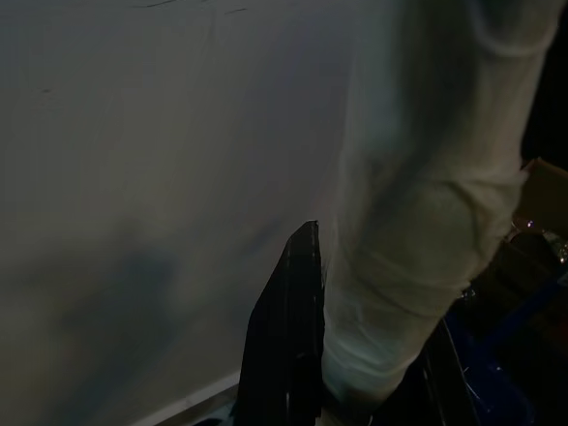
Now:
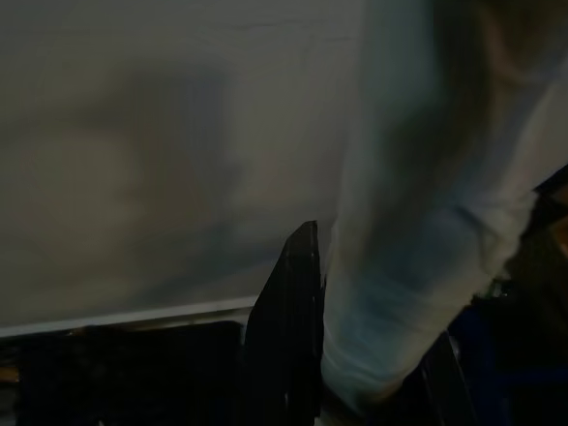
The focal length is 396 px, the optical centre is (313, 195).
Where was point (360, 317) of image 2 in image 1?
moved
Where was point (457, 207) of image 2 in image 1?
on the gripper
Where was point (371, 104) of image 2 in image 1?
on the gripper
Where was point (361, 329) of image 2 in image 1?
moved
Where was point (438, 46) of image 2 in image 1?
on the gripper
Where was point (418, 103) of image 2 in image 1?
on the gripper
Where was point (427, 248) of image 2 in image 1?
on the gripper
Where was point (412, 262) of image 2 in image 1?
on the gripper
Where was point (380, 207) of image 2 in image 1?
on the gripper
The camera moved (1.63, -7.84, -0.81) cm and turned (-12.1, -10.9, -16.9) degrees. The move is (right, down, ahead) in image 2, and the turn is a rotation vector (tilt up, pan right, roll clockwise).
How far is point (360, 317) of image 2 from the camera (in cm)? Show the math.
In image 1: it moved, so can't triangulate
Depth ≈ 6.5 cm
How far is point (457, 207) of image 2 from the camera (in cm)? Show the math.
In image 1: it moves with the camera, so can't triangulate
Depth ≈ 6.1 cm
